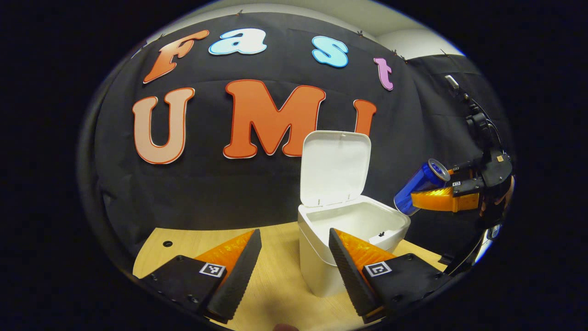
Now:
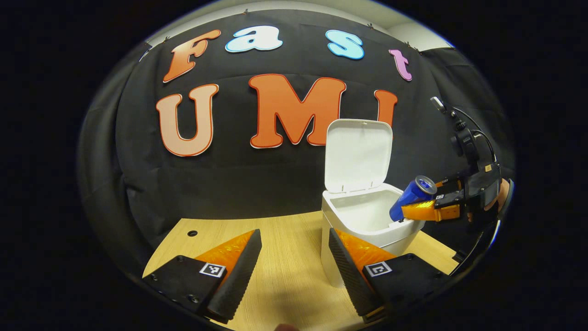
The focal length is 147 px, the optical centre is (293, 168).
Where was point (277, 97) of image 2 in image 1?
[253, 105]
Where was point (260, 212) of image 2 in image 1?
[233, 224]
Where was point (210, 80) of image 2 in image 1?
[188, 83]
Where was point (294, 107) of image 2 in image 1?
[270, 116]
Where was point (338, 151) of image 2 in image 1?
[315, 163]
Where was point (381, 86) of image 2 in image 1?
[361, 95]
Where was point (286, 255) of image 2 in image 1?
[263, 268]
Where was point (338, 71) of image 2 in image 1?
[319, 79]
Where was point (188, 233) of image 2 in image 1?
[163, 243]
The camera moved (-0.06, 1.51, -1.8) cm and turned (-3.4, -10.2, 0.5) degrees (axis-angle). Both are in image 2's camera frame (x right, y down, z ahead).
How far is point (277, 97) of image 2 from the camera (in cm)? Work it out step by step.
Same point in image 1: (253, 105)
Lens distortion: too large to triangulate
Estimated depth ≈ 45.7 cm
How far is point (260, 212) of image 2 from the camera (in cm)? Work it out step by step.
Same point in image 1: (233, 224)
Lens distortion: too large to triangulate
Estimated depth ≈ 64.0 cm
